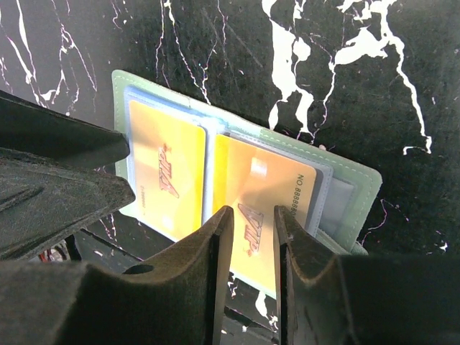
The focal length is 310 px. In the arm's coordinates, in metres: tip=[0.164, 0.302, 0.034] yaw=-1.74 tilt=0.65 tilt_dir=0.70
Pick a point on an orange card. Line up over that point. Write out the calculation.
Orange card: at (169, 139)
Going straight down, the gripper lands at: (263, 201)
Offset right in the image ≈ -0.059 m
Offset up in the image ≈ 0.023 m
Image right, in the arm's axes = (cos(yaw), sin(yaw)) = (cos(-1.74), sin(-1.74)) = (-0.168, -0.986)
Image up, in the arm's axes = (-sin(yaw), cos(yaw)) = (0.986, -0.168)
Move = offset right × image right + offset up × image up = -0.059 × (-0.168, -0.986) + 0.023 × (0.986, -0.168) = (0.033, 0.054) m
Goal = tip + move = (0.164, 0.302) + (0.033, 0.054) = (0.197, 0.356) m
Distance to move = √(0.033² + 0.054²) = 0.063 m
Lined up before moving (within 0.02 m)? 0.063 ≥ 0.02, so no
